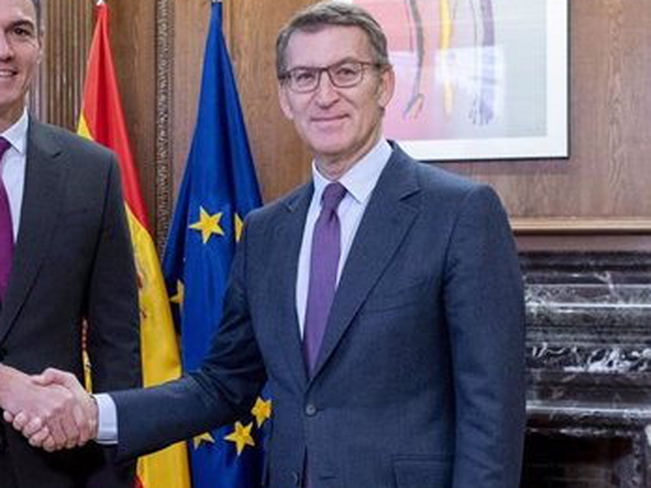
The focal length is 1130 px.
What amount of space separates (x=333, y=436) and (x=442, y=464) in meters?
0.15

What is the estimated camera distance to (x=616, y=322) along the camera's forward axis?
140 inches

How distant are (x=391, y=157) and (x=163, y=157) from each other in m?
2.49

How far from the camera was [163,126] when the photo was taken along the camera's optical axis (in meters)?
4.01

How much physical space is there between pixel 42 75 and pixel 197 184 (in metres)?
0.60

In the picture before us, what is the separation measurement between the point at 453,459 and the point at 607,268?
7.39ft

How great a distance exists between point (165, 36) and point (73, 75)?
0.41 m

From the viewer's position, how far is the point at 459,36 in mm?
3808

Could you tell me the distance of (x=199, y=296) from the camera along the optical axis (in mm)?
3490

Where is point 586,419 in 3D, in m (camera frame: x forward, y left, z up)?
(3.51, -0.78, -0.53)

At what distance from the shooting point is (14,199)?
68.2 inches

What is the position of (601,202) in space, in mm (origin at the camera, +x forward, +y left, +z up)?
(3690, -865, 128)

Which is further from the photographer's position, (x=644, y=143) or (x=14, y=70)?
(x=644, y=143)

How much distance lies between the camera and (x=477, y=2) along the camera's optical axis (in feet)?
12.5

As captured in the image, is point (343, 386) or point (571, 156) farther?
point (571, 156)

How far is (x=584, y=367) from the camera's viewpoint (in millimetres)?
3532

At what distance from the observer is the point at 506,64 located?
12.4 ft

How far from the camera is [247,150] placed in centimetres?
367

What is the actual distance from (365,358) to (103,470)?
50 centimetres

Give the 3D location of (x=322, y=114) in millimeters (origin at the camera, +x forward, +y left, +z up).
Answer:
(1593, 5, 180)

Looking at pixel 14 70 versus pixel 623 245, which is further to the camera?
pixel 623 245
